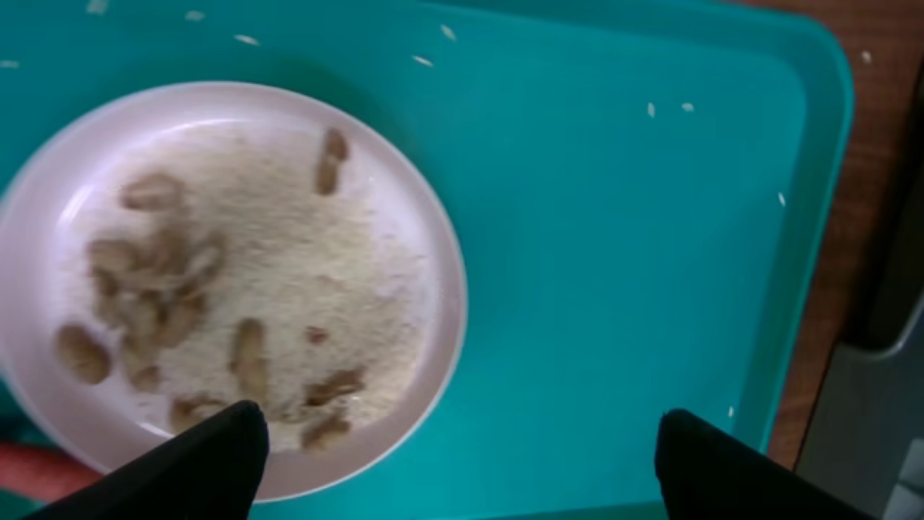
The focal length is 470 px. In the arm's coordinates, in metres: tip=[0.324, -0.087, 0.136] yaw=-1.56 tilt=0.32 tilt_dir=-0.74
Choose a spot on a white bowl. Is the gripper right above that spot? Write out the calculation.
White bowl: at (97, 434)
Where the gripper would land: (398, 270)
Gap right in the image ≈ -0.131 m
Gap up in the image ≈ -0.065 m
Image right, in the arm's axes = (cos(yaw), sin(yaw)) = (cos(-1.56), sin(-1.56)) = (0.011, -1.000)
Image up, in the arm's axes = (-sin(yaw), cos(yaw)) = (1.000, 0.011)
Move = gap right · image right + gap up · image up = -0.131 · (0.011, -1.000) + (-0.065) · (1.000, 0.011) = (-0.066, 0.130) m
Goal = tip + move = (0.324, -0.087) + (-0.066, 0.130) = (0.258, 0.043) m
Length of the move = √((-0.066)² + 0.130²) = 0.146 m
Lined up (within 0.02 m)? 0.146 ≥ 0.02, so no
